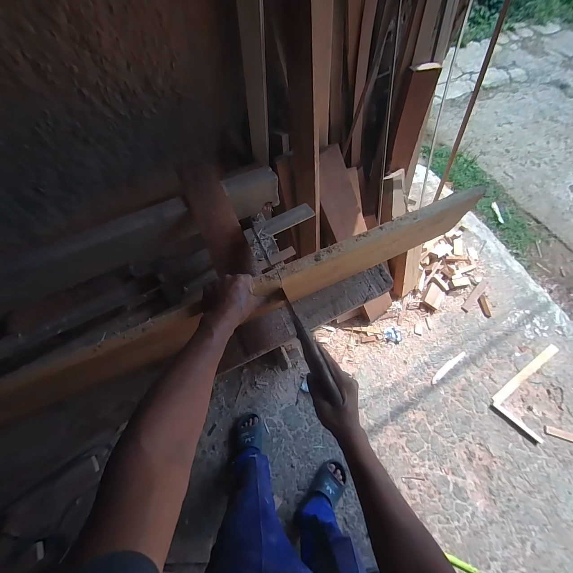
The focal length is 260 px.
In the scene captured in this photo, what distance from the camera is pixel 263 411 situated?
1.206 metres

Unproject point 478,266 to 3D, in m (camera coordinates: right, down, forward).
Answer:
(1.083, -0.115, 1.469)

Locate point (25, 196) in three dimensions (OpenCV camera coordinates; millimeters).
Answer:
(-787, -273, 786)

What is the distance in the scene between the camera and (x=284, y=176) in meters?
0.945

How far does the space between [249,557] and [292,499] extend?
73.4 centimetres

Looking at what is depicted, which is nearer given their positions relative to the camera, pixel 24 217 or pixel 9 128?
pixel 9 128

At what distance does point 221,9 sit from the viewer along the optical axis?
2.140ft

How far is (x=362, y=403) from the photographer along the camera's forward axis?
1232mm

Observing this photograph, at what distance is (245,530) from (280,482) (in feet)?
2.230

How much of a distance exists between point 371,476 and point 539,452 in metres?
1.352

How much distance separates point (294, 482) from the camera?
111.6cm

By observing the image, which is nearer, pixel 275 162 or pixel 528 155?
pixel 275 162

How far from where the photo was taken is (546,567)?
40.05 inches

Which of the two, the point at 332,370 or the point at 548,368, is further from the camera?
the point at 548,368

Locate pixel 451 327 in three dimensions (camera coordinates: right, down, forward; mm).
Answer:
(860, 212, 1358)

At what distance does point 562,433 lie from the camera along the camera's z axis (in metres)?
1.176

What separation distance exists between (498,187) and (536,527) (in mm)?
1846

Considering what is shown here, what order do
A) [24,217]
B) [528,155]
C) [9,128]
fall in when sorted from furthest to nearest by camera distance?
[528,155]
[24,217]
[9,128]

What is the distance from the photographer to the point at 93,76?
0.630 meters

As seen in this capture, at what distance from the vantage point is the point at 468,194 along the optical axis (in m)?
0.564

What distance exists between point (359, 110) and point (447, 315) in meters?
1.071

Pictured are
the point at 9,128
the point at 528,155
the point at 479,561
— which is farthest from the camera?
the point at 528,155

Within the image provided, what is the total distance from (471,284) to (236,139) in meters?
1.387
